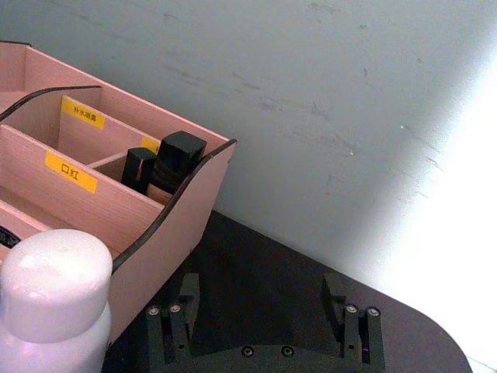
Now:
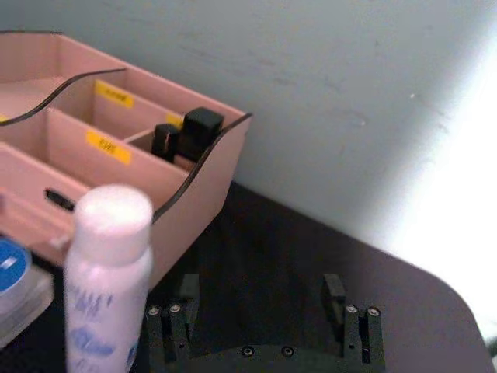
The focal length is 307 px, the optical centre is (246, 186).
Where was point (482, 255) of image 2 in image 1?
[472, 292]
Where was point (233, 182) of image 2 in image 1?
[213, 211]
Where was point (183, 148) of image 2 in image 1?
[159, 176]
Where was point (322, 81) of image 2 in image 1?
[310, 108]
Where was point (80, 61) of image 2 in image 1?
[48, 75]
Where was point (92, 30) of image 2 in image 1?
[66, 44]
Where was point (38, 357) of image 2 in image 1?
out of view
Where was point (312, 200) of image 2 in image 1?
[297, 232]
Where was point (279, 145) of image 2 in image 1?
[263, 173]
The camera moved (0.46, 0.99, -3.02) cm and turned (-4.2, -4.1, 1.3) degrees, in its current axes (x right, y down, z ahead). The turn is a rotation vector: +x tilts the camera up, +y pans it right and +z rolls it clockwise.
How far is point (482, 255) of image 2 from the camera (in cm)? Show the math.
Match in image 1: (472, 292)
Lens distortion: small
Corrected for the turn = (472, 292) rotated by (4.2, 4.1, -1.3) degrees = (504, 267)
Shift in x = 504 - 482 = 22 px
Pixels from centre = 504 - 246 = 258 px
Depth = (focal length * move right - pixels from centre * move ahead) / shift = (307 * 0.46 - 258 * (-3.02)) / 22 = (141.22 - (-779.16)) / 22 = 920.38 / 22 = 41.8 cm
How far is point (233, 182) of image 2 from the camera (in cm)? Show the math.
Match in image 1: (213, 211)
Lens distortion: small
Corrected for the turn = (213, 211) rotated by (4.2, 4.1, -1.3) degrees = (235, 189)
Shift in y = 189 - 182 = 7 px, too small to triangulate
Depth by eye: about 47.9 cm
